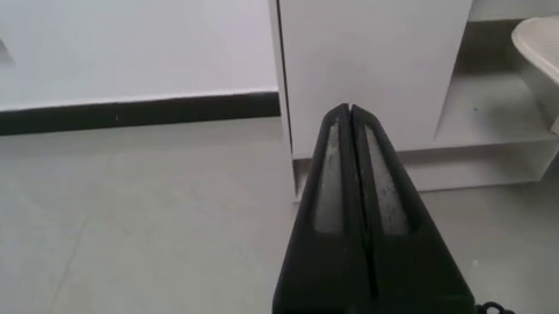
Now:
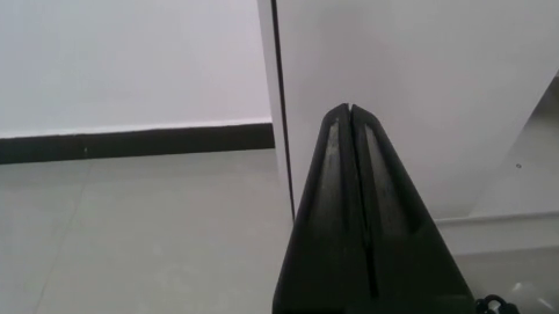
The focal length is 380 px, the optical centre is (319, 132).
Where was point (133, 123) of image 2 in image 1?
[158, 92]
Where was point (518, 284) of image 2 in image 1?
[480, 209]
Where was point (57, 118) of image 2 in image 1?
[96, 89]
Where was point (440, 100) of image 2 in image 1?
[392, 26]
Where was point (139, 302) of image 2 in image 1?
[167, 231]
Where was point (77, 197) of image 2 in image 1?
[110, 156]
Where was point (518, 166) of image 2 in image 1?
[470, 106]
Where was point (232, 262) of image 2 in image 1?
[243, 199]
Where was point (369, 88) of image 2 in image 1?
[342, 16]
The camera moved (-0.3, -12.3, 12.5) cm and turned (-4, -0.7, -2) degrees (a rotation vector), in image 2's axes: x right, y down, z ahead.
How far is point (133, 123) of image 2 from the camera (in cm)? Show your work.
In image 1: (158, 92)
Lens distortion: small
With the camera's turn undone = (158, 92) rotated by (4, 0.7, 2) degrees = (164, 60)
Disparity in y = 60 − 123 = -63 px
Pixels from centre = 60 − 132 = -72 px
Depth = (focal length × move down − pixels from centre × move ahead) ÷ disparity = (380 × (-12.3) − (-72) × 12.5) ÷ (-63) = (-4674 − (-900)) ÷ (-63) = -3774 ÷ (-63) = 59.9 cm
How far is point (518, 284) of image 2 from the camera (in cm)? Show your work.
In image 1: (480, 209)
Lens distortion: small
With the camera's turn undone = (480, 209) rotated by (4, 0.7, 2) degrees = (481, 188)
Disparity in y = 188 − 284 = -96 px
Pixels from centre = 188 − 132 = 56 px
Depth = (focal length × move down − pixels from centre × move ahead) ÷ disparity = (380 × (-12.3) − 56 × 12.5) ÷ (-96) = (-4674 − 700) ÷ (-96) = -5374 ÷ (-96) = 56.0 cm
